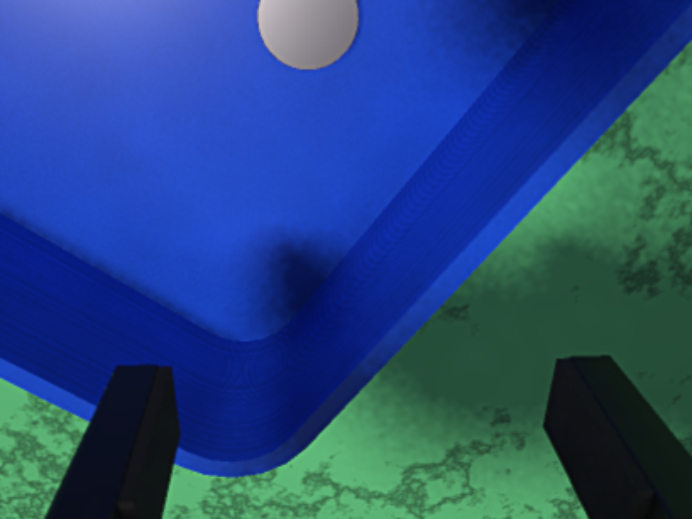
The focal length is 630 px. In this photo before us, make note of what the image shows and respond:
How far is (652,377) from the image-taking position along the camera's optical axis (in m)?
0.199

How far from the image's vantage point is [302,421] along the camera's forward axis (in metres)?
0.136

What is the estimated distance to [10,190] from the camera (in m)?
0.151

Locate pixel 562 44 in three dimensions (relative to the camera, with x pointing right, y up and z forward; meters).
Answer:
(0.044, 0.044, 0.130)

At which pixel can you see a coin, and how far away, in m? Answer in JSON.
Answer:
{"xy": [308, 16], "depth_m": 0.137}

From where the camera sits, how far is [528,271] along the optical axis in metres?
0.178

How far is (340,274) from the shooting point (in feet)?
0.534

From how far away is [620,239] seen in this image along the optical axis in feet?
0.577

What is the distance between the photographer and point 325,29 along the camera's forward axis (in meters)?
0.139

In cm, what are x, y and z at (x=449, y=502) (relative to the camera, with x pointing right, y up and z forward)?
(3.4, -8.1, 21.8)

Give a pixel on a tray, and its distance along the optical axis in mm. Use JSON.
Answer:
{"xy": [136, 115], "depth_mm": 146}

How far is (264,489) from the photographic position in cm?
20.9
